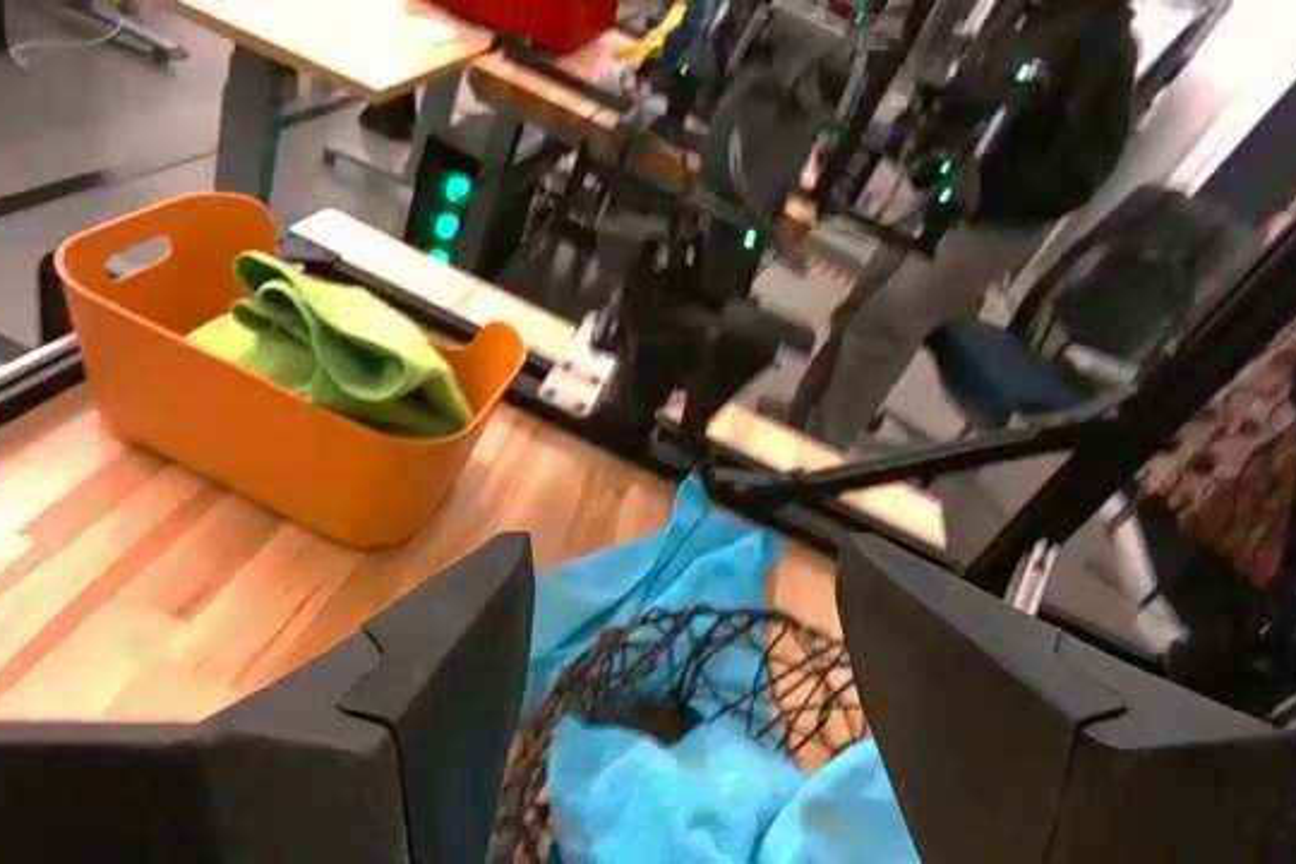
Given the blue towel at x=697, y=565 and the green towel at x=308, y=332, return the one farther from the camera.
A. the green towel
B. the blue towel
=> B. the blue towel
